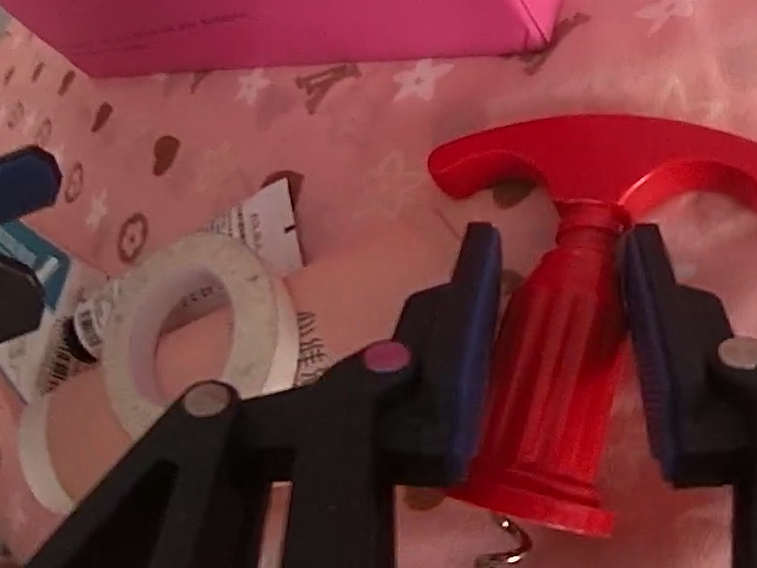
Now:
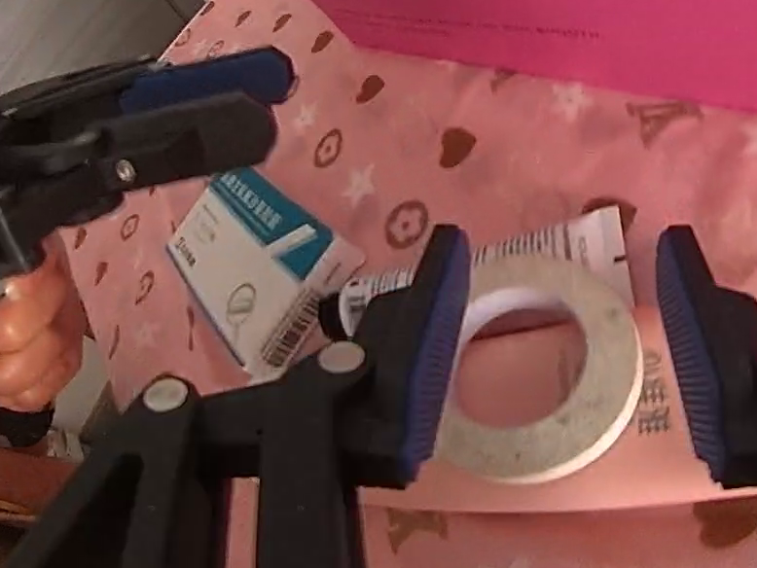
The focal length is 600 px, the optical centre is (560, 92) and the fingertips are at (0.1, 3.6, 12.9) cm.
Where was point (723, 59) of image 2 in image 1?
[360, 12]
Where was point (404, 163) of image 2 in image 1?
[128, 180]
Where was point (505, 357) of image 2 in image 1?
[189, 343]
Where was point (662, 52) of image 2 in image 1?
[301, 12]
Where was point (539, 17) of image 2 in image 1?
[200, 10]
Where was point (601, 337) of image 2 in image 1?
[246, 304]
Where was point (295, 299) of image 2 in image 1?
[52, 330]
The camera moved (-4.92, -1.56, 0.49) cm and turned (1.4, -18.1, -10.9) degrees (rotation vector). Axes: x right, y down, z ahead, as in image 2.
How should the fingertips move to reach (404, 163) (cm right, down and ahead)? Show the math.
Match in image 1: (128, 180)
Lens distortion: too large to triangulate
Depth by eye ≈ 24.2 cm
Right of the camera ≈ -6.5 cm
Down from the camera ≈ 3.0 cm
Offset = (right, down, depth) − fingertips = (-6.5, 3.0, 24.2) − (0.1, 3.6, 12.9) = (-6.6, -0.6, 11.3) cm
Between the fingers? no
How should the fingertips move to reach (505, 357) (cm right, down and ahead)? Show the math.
Match in image 1: (189, 343)
Lens distortion: too large to triangulate
Depth by eye ≈ 14.3 cm
Right of the camera ≈ -1.4 cm
Down from the camera ≈ 6.8 cm
Offset = (right, down, depth) − fingertips = (-1.4, 6.8, 14.3) − (0.1, 3.6, 12.9) = (-1.5, 3.2, 1.4) cm
Between the fingers? no
